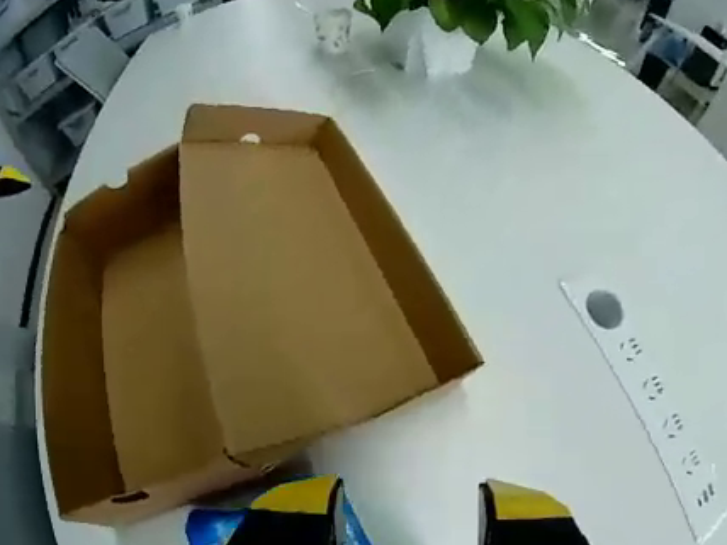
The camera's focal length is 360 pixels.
pixel (323, 153) range from camera: 36.8 cm
greater camera distance (pixel (678, 340), pixel (624, 228)): pixel (624, 228)
pixel (136, 345) camera depth: 28.5 cm
depth to pixel (289, 491): 8.9 cm
